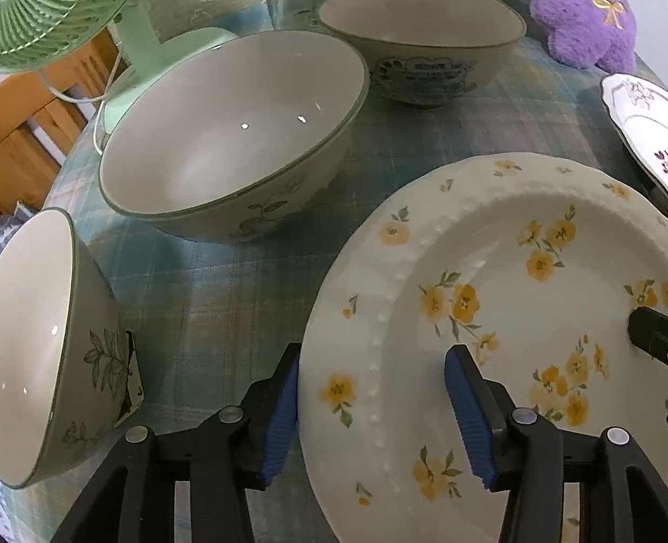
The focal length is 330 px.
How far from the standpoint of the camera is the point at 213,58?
0.483 feet

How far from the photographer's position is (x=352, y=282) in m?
0.116

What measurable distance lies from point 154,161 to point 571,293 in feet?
0.690

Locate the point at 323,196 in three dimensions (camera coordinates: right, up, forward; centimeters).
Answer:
(-0.6, 4.0, 17.5)

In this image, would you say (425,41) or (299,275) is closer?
(299,275)

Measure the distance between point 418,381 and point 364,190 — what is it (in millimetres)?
104

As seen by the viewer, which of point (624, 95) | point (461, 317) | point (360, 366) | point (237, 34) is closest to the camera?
point (360, 366)

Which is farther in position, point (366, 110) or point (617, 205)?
point (366, 110)

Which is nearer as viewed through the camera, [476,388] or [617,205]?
[476,388]

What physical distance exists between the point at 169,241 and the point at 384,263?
13.3cm

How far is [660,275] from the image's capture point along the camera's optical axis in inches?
3.94

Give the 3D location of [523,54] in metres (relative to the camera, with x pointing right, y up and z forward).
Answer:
(0.169, 0.203, 0.221)

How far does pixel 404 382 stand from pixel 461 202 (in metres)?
0.073

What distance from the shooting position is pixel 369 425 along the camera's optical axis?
3.74 inches

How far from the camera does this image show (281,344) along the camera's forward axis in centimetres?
14.4

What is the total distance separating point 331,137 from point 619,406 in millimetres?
164

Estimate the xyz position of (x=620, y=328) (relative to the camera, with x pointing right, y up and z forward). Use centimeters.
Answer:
(13.2, -2.8, 11.0)

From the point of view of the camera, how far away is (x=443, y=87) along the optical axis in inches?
5.85

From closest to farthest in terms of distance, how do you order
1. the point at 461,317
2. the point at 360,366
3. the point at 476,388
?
the point at 476,388 → the point at 360,366 → the point at 461,317

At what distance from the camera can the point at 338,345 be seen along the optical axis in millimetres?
107

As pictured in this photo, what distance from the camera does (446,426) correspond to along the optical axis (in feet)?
0.356

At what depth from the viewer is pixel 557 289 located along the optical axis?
0.411 feet

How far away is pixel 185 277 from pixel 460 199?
0.465ft
